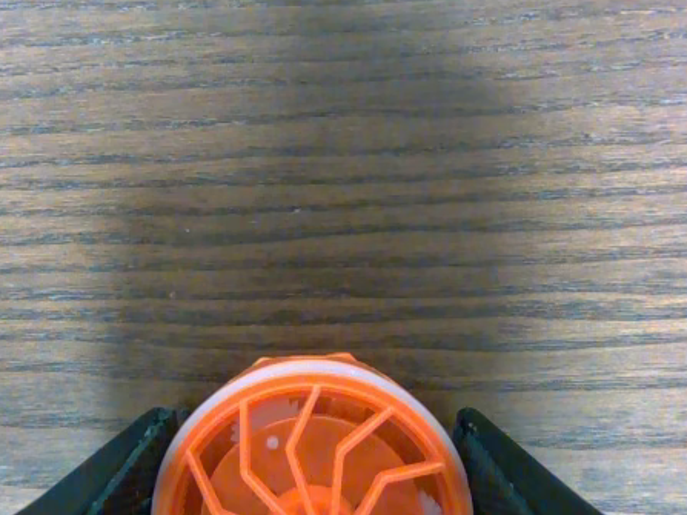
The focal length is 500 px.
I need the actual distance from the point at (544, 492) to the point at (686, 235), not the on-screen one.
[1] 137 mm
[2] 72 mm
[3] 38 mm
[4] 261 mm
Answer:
[2] 72 mm
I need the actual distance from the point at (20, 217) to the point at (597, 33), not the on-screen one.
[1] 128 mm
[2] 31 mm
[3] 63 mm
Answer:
[1] 128 mm
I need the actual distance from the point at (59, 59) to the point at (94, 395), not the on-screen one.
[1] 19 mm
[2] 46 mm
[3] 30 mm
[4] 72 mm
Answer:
[4] 72 mm
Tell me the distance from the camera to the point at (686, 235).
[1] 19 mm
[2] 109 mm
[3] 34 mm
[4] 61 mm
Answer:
[2] 109 mm
